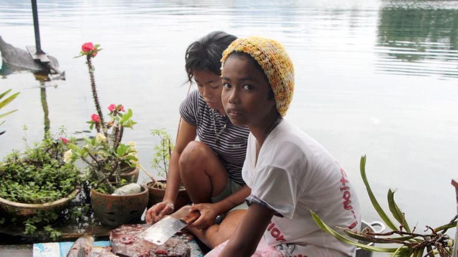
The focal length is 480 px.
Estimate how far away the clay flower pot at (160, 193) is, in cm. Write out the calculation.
Edges: (148, 198), (190, 200)
True size: about 23.8 cm
Size in pixels = sqrt((190 - 148)^2 + (200 - 198)^2) = 42 px
Depth = focal length * true size / size in pixels = 480 * 23.8 / 42 = 272.0 cm
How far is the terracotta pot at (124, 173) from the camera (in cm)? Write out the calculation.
Edges: (110, 177), (138, 177)
True size: about 16.8 cm
Size in pixels = 138 - 110 = 28 px
Depth = focal length * true size / size in pixels = 480 * 16.8 / 28 = 288.0 cm
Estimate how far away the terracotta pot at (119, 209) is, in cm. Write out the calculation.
Edges: (90, 202), (148, 202)
True size: about 30.0 cm
Size in pixels = 148 - 90 = 58 px
Depth = focal length * true size / size in pixels = 480 * 30.0 / 58 = 248.3 cm
